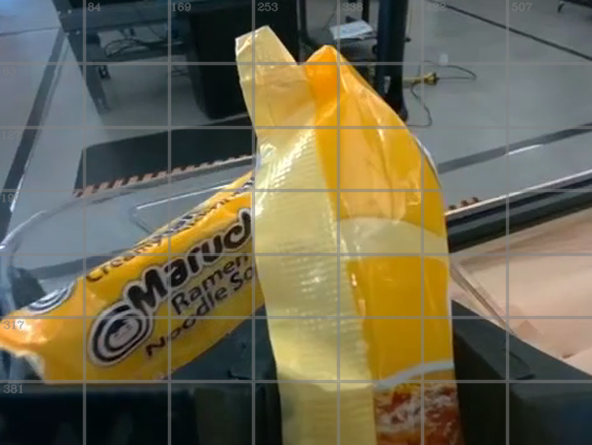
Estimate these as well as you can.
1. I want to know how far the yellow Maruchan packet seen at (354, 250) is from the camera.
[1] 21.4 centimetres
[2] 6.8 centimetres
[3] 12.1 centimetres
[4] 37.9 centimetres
2
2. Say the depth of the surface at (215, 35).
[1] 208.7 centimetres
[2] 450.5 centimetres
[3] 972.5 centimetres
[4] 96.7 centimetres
1
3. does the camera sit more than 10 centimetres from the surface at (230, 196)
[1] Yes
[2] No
1
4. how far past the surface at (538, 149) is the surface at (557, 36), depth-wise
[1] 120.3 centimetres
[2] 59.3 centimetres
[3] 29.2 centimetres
1
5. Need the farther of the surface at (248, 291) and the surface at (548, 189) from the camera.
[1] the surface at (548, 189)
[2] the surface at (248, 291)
1
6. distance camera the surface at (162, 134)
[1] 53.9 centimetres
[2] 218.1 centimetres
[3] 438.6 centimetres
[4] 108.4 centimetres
2
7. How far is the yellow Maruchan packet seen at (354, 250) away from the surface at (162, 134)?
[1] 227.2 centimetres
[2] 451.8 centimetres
1
